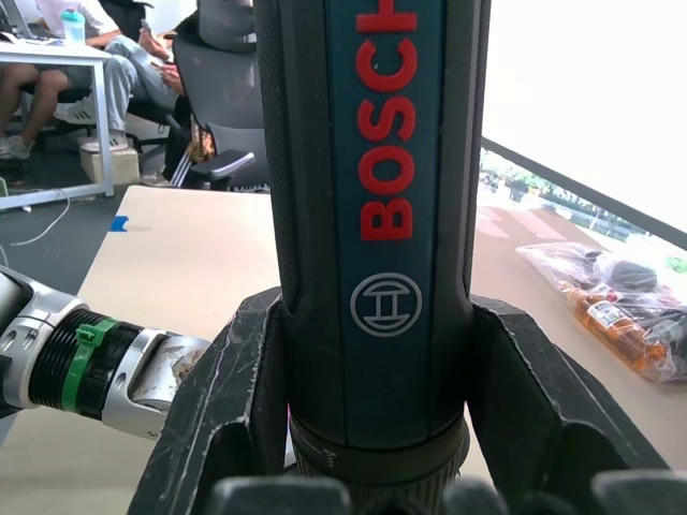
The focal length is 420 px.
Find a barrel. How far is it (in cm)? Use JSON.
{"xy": [375, 214], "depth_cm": 6.3}
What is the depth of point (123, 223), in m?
0.529
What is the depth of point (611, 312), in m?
0.482
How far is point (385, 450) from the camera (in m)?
0.078
